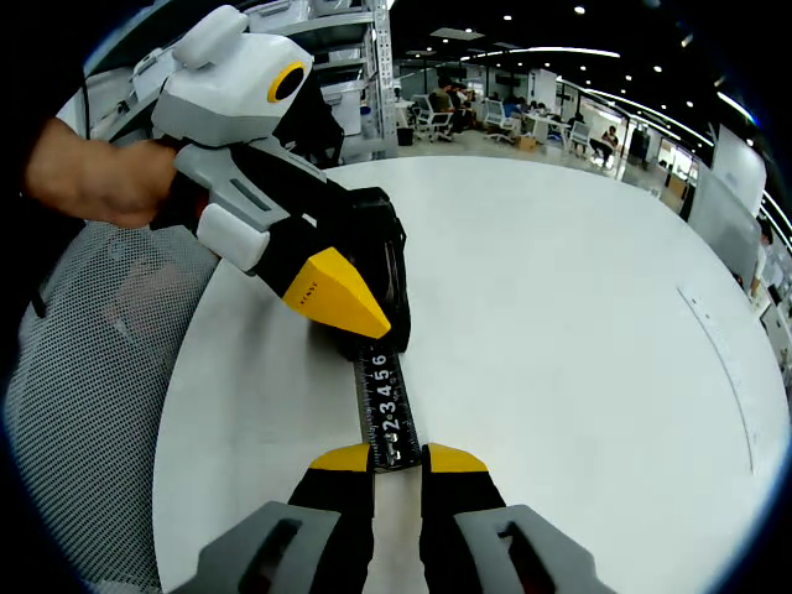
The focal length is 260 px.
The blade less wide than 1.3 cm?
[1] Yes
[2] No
2
